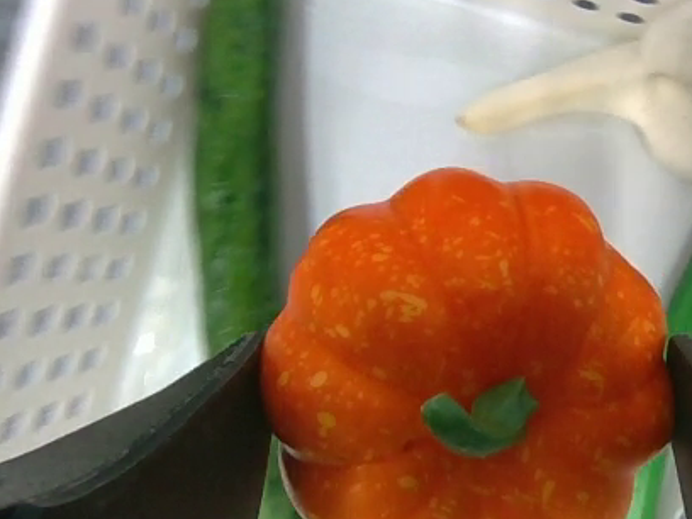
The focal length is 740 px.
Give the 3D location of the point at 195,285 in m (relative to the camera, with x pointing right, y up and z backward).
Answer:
(-0.049, -0.009, -0.262)

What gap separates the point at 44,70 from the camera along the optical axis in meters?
0.185

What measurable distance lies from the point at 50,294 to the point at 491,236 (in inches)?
5.46

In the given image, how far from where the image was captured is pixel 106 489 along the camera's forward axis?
3.22 inches

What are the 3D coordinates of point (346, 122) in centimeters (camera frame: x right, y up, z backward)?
(0.1, 4.6, -25.3)

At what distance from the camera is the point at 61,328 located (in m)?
0.224

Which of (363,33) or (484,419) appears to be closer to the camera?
(484,419)

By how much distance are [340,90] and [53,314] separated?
0.366 feet

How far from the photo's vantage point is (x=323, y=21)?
0.254 metres

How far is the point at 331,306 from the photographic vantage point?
0.120 m

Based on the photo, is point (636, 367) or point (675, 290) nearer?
point (636, 367)

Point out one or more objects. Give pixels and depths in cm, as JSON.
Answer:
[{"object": "orange pumpkin", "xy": [462, 282], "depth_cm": 11.6}, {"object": "cucumber", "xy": [231, 109], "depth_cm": 23.3}]

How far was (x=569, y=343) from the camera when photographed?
12.0 centimetres

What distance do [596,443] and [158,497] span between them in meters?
0.071

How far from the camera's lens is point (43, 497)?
0.247 feet

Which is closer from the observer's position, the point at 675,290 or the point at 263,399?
the point at 263,399

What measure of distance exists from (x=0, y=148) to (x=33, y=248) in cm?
2.8

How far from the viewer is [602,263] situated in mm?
123
